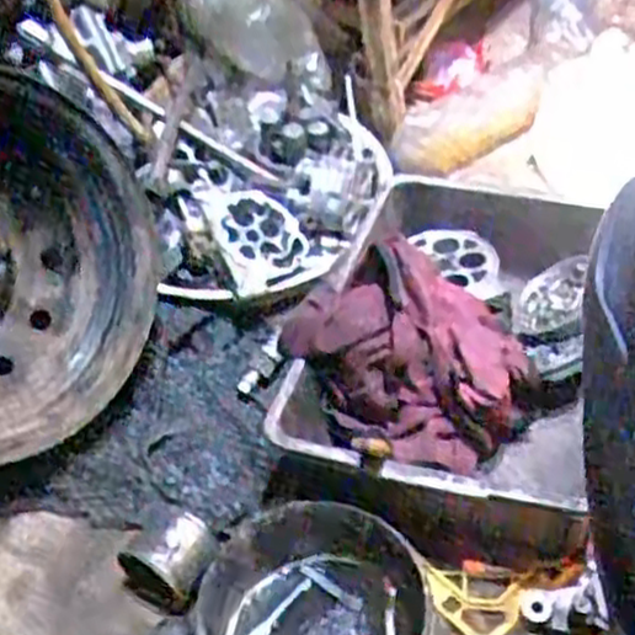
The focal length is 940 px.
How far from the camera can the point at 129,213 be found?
1017 mm

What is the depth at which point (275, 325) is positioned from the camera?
104.0 cm

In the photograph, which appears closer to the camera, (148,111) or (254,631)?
(254,631)

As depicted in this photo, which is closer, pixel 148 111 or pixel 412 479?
pixel 412 479

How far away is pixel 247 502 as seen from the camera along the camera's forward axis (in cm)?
91.2

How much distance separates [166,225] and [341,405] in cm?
33.0

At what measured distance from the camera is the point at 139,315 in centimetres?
102.9

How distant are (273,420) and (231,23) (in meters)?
0.603

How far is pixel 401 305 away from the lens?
83.6 centimetres

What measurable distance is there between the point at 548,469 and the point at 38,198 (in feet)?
1.919

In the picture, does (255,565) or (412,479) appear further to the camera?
(255,565)

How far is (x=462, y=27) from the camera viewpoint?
5.249ft

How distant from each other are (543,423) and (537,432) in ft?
0.033

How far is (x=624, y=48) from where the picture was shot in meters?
1.490

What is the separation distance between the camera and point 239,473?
0.938 m

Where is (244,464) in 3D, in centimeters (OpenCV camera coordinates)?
(-7.2, 14.7, 94.4)

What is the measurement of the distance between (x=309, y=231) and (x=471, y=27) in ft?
2.327

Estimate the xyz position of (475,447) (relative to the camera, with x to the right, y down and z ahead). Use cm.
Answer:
(14.7, 12.0, 85.9)

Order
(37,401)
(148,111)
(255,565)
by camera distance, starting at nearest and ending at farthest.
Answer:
(255,565) < (37,401) < (148,111)

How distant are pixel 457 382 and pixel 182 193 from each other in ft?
1.318

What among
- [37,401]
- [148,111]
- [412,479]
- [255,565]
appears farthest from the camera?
[148,111]

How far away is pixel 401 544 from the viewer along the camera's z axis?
0.825 metres

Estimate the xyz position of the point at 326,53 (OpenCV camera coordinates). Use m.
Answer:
(0.013, -0.335, 1.191)
